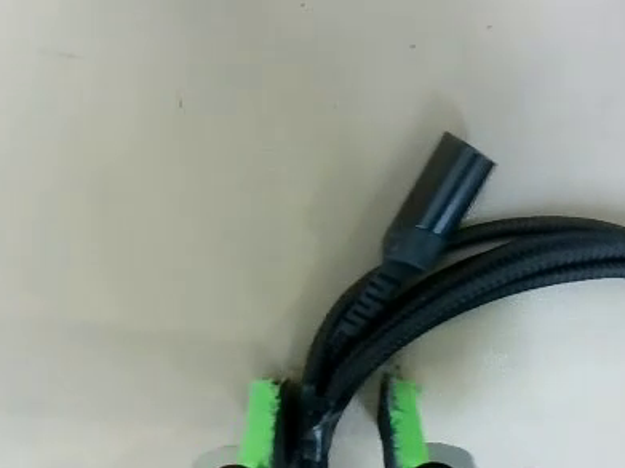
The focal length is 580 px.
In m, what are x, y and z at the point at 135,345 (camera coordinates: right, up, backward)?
(-0.052, -0.032, -0.160)

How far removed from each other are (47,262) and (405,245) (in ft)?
0.328

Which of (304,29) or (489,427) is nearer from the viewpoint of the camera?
(304,29)

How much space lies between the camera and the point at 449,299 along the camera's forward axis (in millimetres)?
139

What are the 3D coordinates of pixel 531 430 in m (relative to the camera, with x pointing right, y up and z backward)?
(0.067, -0.060, -0.162)

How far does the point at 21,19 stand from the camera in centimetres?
13.4

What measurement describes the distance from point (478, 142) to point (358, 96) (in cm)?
3.2

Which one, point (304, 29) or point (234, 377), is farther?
point (234, 377)

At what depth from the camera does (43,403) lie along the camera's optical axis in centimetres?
16.9

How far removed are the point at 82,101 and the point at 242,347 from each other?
8.0cm

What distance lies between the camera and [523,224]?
0.141 m

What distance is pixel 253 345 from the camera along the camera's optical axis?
0.158 metres

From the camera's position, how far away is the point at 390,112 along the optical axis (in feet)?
0.451

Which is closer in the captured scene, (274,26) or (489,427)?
(274,26)

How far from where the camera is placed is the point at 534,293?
14.9cm

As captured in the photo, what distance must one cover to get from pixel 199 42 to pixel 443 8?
0.060 m

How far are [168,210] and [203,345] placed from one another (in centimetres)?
4.0

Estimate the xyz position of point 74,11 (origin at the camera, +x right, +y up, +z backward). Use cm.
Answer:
(-6.2, 5.7, -13.3)

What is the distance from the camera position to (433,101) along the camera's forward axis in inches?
5.36

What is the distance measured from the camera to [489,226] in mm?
142

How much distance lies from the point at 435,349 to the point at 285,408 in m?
0.045
